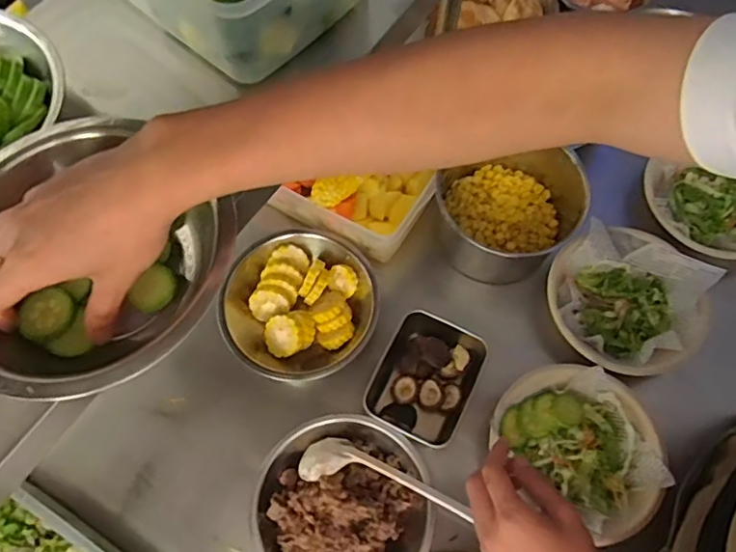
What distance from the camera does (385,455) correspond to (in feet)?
2.07

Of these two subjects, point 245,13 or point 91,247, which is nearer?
point 91,247

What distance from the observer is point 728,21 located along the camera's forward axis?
0.27 metres

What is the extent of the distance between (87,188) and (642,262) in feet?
2.10

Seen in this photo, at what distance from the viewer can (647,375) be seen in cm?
65.6

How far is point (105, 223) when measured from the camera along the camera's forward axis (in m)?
0.32

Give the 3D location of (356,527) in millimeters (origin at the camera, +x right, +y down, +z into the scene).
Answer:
(-12, 259, 591)

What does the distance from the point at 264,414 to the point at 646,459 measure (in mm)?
450

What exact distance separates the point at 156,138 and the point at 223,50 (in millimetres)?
174

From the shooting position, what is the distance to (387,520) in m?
0.59

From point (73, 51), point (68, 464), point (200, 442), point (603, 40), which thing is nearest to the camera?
point (603, 40)

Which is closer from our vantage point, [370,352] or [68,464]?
[68,464]

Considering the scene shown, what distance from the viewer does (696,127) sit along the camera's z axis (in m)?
0.27

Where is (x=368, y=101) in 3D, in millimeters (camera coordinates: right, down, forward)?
(1, -93, 308)

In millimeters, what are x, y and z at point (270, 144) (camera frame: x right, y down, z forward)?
(-54, -72, 315)

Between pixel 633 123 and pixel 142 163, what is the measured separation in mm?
262

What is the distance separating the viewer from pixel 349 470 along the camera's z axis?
1.978 feet

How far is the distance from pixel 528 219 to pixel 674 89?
18.18 inches

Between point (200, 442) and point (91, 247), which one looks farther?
point (200, 442)

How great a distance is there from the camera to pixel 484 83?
0.30 meters

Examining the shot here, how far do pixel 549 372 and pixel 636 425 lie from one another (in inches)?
4.20

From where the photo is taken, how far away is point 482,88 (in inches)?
11.90

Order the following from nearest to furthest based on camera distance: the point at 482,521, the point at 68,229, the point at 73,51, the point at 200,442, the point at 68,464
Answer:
the point at 68,229
the point at 482,521
the point at 73,51
the point at 68,464
the point at 200,442
